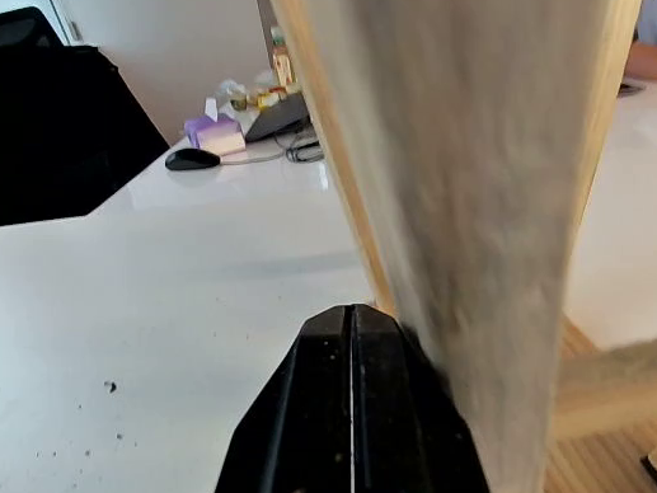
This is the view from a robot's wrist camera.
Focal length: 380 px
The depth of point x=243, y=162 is 30.7 inches.
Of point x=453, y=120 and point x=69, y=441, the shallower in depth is point x=453, y=120.
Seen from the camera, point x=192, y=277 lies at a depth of 16.9 inches.
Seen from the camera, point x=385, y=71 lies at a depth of 2.5 inches.
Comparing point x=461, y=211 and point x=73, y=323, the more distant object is point x=73, y=323.
